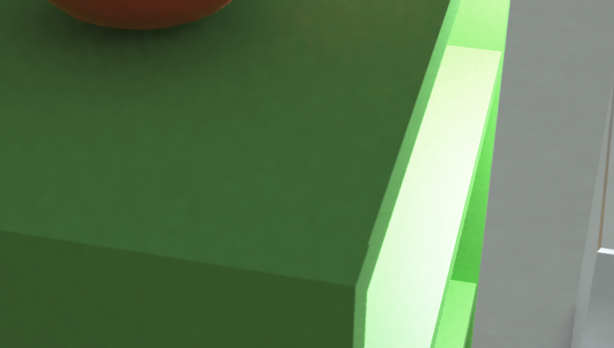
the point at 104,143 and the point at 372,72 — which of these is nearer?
the point at 104,143

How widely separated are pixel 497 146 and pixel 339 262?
2514mm

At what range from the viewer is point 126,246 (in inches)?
10.51

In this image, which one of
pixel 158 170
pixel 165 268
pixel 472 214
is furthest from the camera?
pixel 472 214

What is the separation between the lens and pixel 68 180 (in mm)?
288

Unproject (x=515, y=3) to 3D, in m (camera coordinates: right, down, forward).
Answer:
(0.542, -0.443, 3.327)

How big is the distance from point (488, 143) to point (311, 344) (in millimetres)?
448

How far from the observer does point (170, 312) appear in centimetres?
27.3

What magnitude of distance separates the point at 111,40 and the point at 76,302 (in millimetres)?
92

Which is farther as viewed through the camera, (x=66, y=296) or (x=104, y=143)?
(x=104, y=143)

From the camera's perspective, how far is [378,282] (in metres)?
0.51

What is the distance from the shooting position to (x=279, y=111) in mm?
315

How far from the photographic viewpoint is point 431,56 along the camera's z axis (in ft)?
1.12

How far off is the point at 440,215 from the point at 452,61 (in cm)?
13.8

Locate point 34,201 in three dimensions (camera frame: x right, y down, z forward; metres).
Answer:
(-0.060, 0.006, 0.280)

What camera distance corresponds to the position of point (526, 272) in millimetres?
2378

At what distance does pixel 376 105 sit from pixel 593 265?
56.20 inches

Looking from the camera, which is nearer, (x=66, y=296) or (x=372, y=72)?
(x=66, y=296)

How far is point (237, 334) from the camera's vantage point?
271mm

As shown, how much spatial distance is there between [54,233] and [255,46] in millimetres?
95

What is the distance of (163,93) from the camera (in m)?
0.32

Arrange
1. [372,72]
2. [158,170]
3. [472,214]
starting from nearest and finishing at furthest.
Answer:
1. [158,170]
2. [372,72]
3. [472,214]

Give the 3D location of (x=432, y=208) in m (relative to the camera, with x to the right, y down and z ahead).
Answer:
(0.054, 0.015, 0.550)
